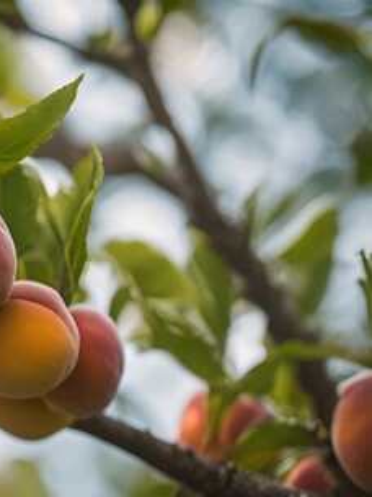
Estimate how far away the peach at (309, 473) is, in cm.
145.7
